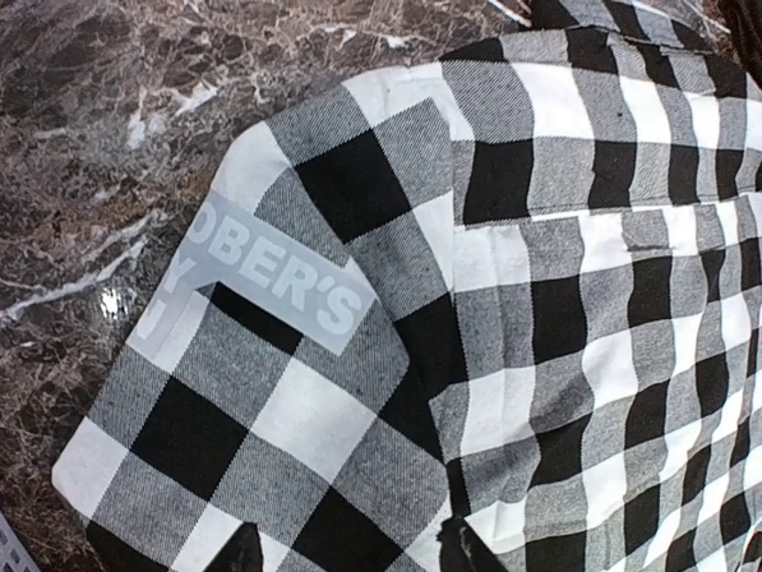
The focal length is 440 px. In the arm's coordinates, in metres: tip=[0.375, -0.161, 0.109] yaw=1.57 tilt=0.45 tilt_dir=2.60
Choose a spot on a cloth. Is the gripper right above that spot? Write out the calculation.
Cloth: at (539, 197)
Going straight down, the gripper lands at: (308, 450)
Error right in the picture ≈ 0.116 m
Error up in the picture ≈ 0.103 m
Picture right, in the arm's axes = (cos(yaw), sin(yaw)) = (cos(1.57), sin(1.57)) = (0.001, 1.000)
Picture up, in the arm's axes = (-sin(yaw), cos(yaw)) = (-1.000, 0.001)
Move = error right × picture right + error up × picture up = 0.116 × (0.001, 1.000) + 0.103 × (-1.000, 0.001) = (-0.103, 0.116) m
Goal = tip + move = (0.375, -0.161) + (-0.103, 0.116) = (0.272, -0.045) m
Distance to move = √((-0.103)² + 0.116²) = 0.155 m
Lined up (within 0.02 m)? 0.155 ≥ 0.02, so no
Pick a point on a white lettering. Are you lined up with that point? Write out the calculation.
White lettering: at (258, 258)
Going straight down, the gripper lands at: (308, 450)
Error right in the picture ≈ -0.015 m
Error up in the picture ≈ 0.070 m
Picture right, in the arm's axes = (cos(yaw), sin(yaw)) = (cos(1.57), sin(1.57)) = (0.001, 1.000)
Picture up, in the arm's axes = (-sin(yaw), cos(yaw)) = (-1.000, 0.001)
Move = error right × picture right + error up × picture up = -0.015 × (0.001, 1.000) + 0.070 × (-1.000, 0.001) = (-0.070, -0.015) m
Goal = tip + move = (0.375, -0.161) + (-0.070, -0.015) = (0.305, -0.176) m
Distance to move = √((-0.070)² + (-0.015)²) = 0.072 m
Lined up (within 0.02 m)? 0.072 ≥ 0.02, so no
